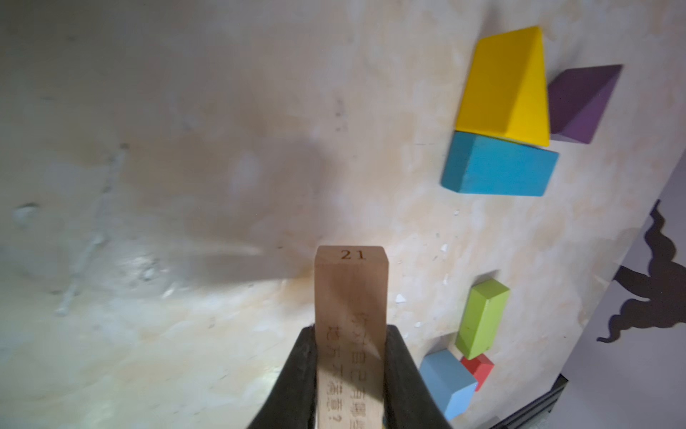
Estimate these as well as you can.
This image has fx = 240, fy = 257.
Judged by distance to the camera, the green block at (487, 300) versus the yellow block at (503, 109) is farther.
the on-screen vertical direction for getting the green block at (487, 300) to the yellow block at (503, 109) is up
In order to be centred horizontally, the green block at (487, 300) would have to be shifted to the left.
